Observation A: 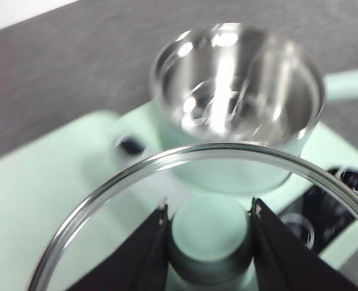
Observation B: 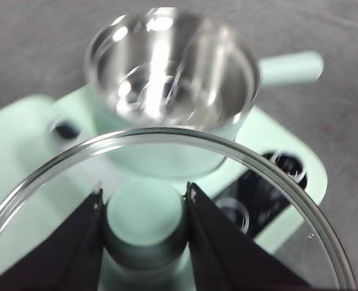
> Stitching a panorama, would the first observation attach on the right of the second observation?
No.
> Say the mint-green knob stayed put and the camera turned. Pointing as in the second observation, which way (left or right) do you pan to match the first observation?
Left.
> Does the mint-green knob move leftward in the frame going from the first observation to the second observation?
Yes.
